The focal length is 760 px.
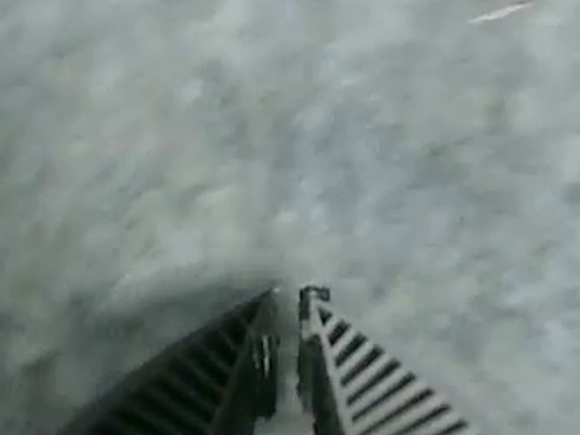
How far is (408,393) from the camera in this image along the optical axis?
10.0cm

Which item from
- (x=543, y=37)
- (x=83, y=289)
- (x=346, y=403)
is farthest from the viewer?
(x=83, y=289)

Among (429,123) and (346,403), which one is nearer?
(346,403)

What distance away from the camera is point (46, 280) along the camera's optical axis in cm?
14.7

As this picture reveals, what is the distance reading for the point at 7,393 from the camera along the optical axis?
0.15 metres

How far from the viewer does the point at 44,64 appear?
0.15 meters

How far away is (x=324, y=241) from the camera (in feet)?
0.44

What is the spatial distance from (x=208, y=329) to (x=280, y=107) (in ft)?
0.14

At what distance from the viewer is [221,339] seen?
0.12 m

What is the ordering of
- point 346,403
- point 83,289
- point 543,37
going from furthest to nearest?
point 83,289, point 543,37, point 346,403

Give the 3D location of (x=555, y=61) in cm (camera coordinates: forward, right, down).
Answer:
(12.5, 4.4, -2.6)

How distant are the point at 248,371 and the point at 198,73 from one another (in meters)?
0.06

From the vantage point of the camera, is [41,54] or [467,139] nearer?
[467,139]

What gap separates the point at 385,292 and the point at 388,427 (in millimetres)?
39

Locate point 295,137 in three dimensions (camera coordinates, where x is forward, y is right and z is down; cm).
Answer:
(13.6, 0.1, -1.4)

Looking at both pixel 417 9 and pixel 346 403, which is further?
pixel 417 9

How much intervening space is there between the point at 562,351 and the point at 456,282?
2.0cm

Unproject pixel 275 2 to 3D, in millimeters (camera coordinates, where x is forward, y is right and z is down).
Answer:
(137, -3, -39)

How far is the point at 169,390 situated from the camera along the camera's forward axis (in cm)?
10.7

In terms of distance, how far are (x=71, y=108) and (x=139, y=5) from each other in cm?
2.3

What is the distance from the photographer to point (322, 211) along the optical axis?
0.13 meters

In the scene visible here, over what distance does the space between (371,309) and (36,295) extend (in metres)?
0.07

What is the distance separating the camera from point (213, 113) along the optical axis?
140 millimetres
